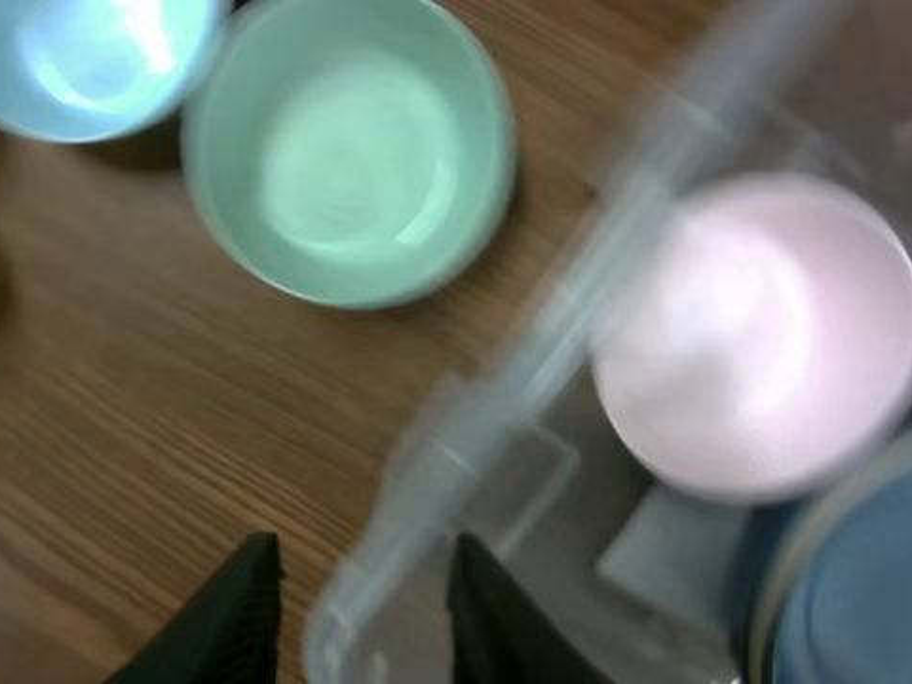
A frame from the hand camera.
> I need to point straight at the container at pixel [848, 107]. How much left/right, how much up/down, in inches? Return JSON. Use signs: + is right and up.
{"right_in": 8.0, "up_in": 1.9}
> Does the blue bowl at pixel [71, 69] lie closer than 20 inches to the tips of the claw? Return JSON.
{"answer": true}
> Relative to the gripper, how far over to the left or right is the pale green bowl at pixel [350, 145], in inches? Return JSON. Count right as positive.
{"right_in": -0.3}
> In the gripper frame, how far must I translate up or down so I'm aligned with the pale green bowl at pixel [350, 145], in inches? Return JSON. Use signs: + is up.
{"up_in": 1.2}
